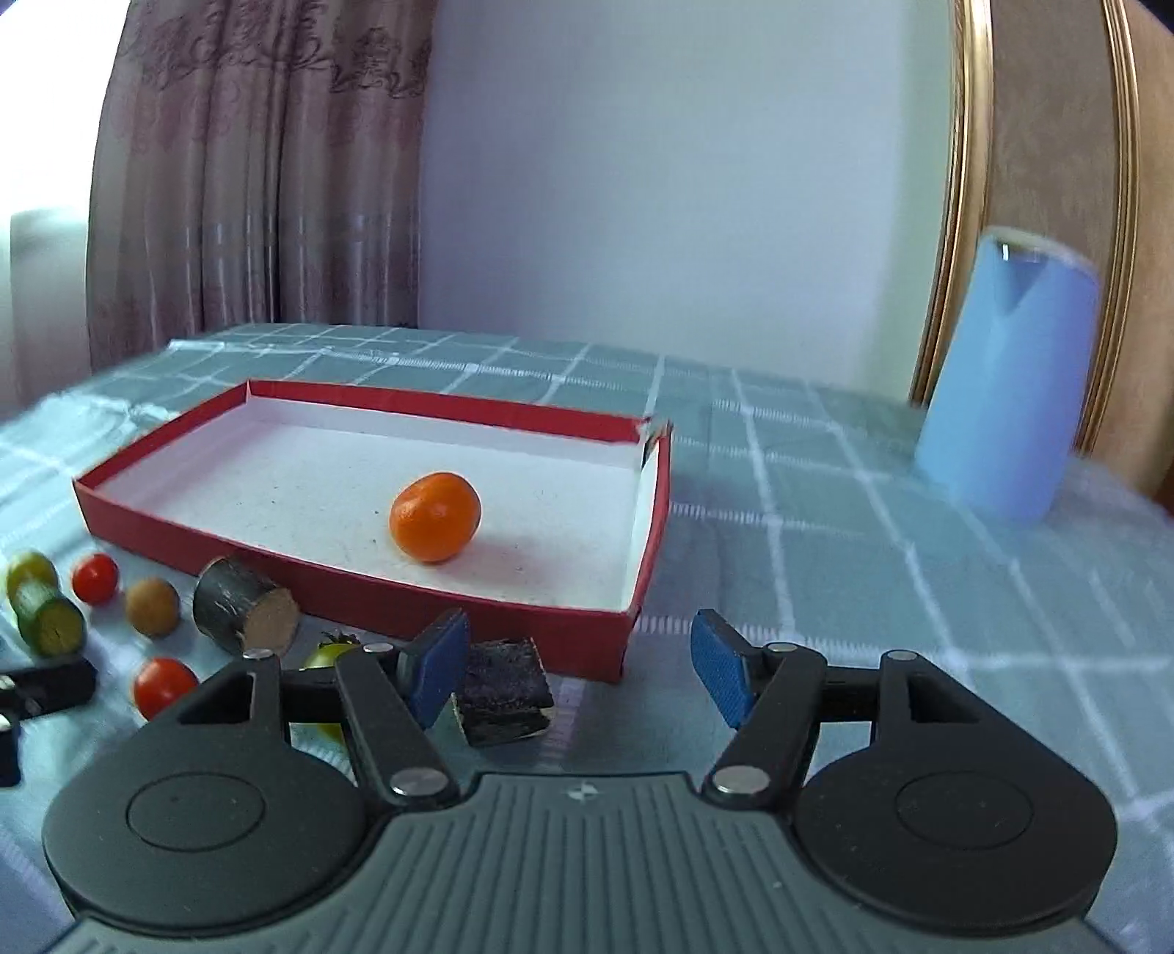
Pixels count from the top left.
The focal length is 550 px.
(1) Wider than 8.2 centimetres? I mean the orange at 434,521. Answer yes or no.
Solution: no
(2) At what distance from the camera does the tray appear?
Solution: 30.9 centimetres
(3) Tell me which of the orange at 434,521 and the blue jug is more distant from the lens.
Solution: the blue jug
